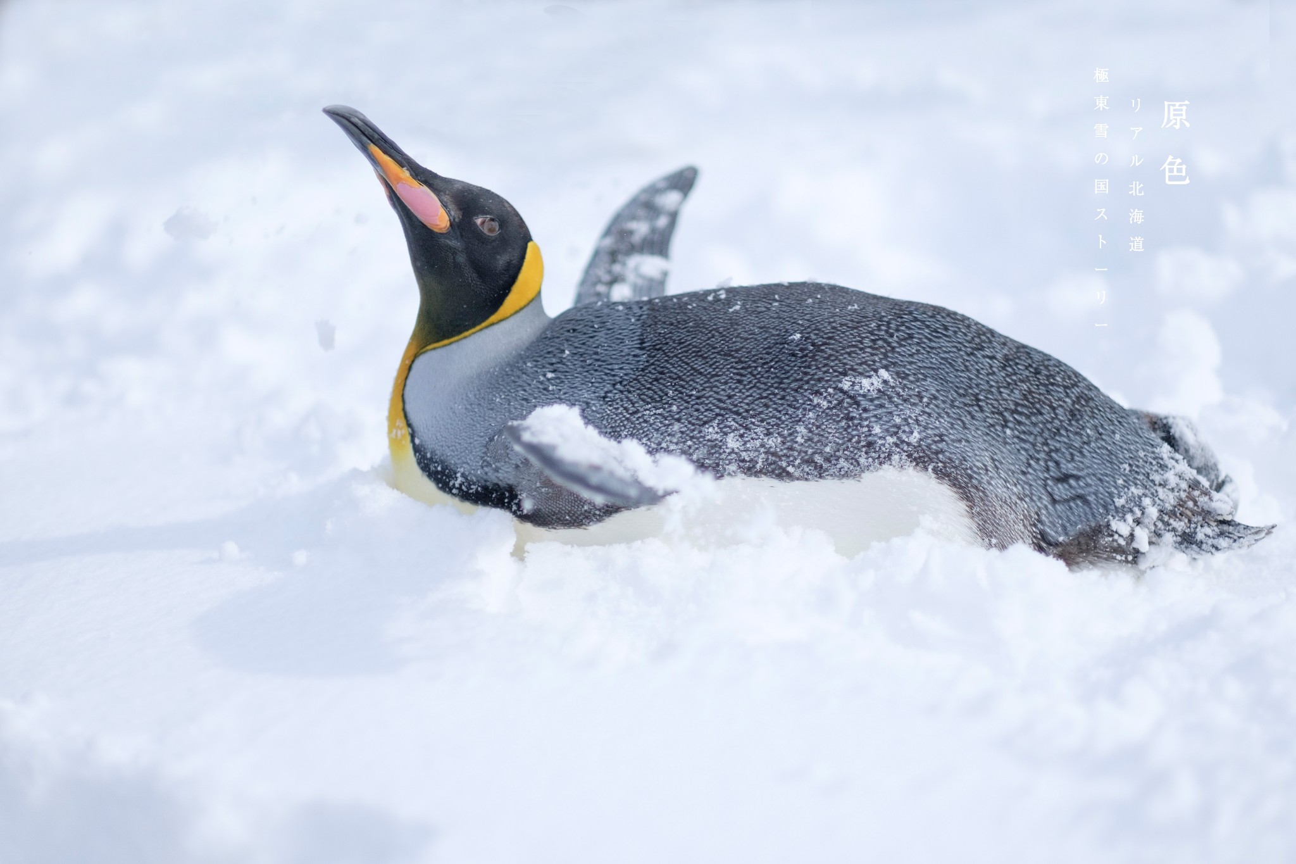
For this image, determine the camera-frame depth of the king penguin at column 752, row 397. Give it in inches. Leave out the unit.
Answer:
47.3
